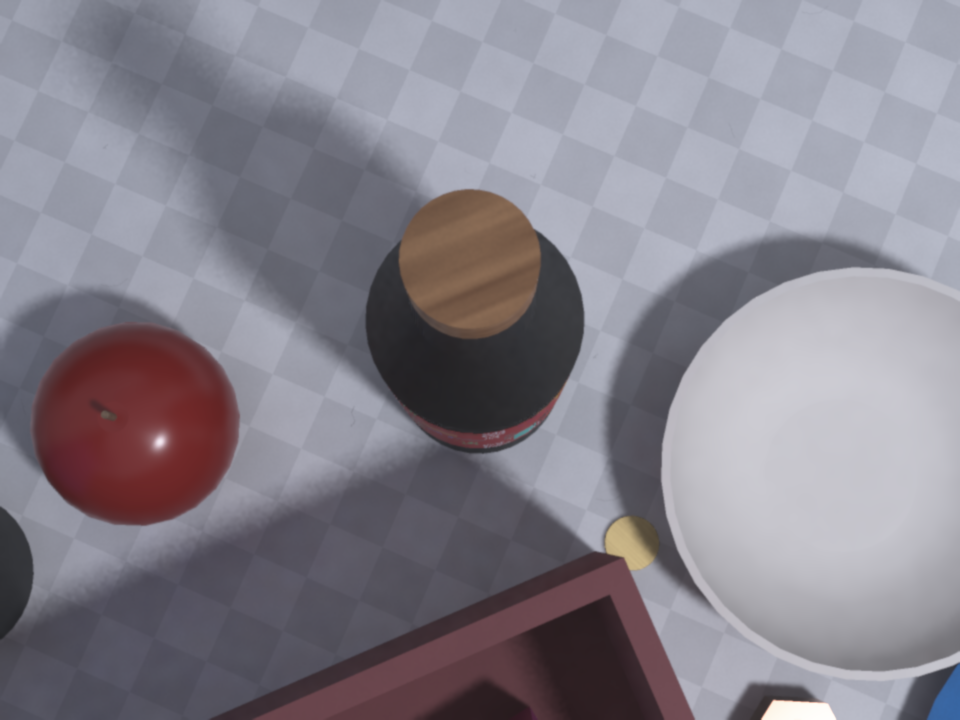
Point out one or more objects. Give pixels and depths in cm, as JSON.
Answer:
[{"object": "bowl", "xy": [827, 473], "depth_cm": 53.8}, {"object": "bottle", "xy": [475, 322], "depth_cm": 31.6}]

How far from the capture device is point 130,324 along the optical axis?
19.95 inches

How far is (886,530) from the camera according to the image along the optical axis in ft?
1.758

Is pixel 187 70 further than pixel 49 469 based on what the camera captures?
Yes

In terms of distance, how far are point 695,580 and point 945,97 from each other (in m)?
0.207

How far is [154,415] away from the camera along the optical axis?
1.588 ft

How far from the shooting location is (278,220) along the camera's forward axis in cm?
55.4

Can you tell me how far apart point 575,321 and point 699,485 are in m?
0.143

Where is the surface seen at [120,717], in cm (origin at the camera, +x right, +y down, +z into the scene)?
(-12.8, 12.7, 53.5)

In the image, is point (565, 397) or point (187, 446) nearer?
point (187, 446)

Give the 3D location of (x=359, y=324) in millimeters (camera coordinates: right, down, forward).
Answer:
(-44, -13, 550)

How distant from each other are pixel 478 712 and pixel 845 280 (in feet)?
0.647

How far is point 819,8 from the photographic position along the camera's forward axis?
56.2 cm

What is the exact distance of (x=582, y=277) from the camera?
551 mm

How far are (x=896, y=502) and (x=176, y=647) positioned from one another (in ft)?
0.862

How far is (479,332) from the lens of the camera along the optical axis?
12.75 inches

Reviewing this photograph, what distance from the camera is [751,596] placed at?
51.7cm

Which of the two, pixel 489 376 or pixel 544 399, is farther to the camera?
pixel 544 399
